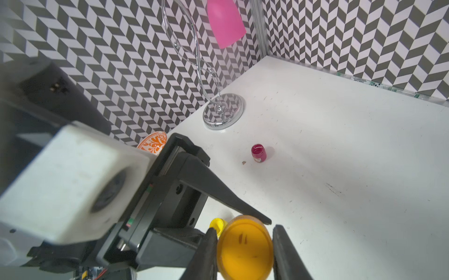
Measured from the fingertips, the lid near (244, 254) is 9 mm away.
